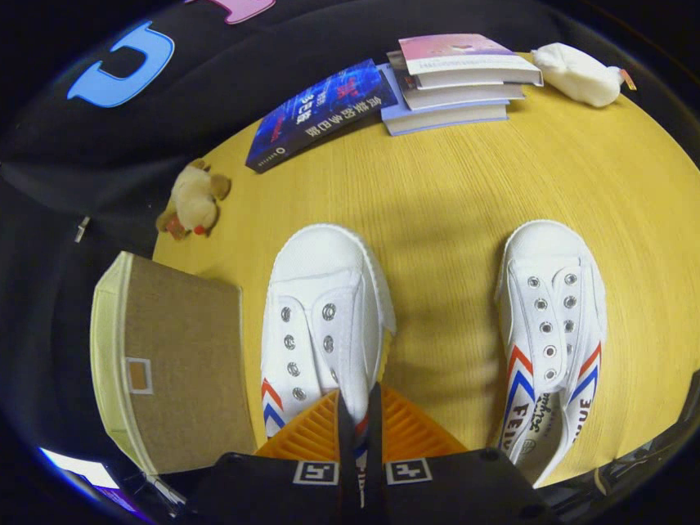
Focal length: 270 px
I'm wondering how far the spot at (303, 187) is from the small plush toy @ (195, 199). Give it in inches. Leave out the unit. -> 9.7
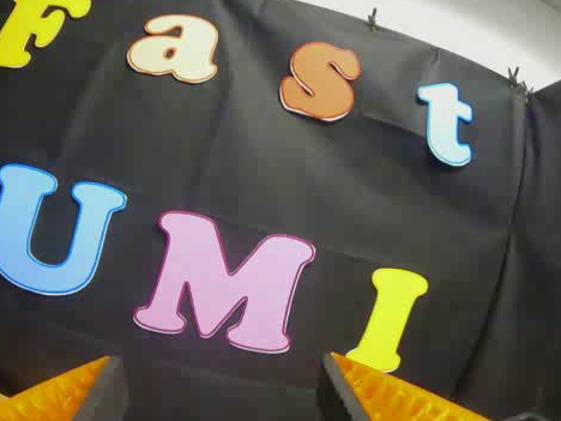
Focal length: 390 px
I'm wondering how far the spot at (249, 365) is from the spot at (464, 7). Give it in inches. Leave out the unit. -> 62.5
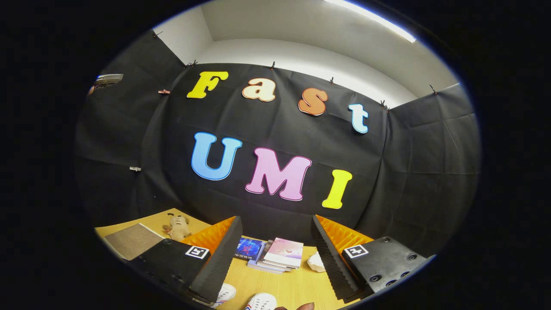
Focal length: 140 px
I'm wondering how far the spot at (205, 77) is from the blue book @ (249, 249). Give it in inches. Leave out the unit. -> 59.4
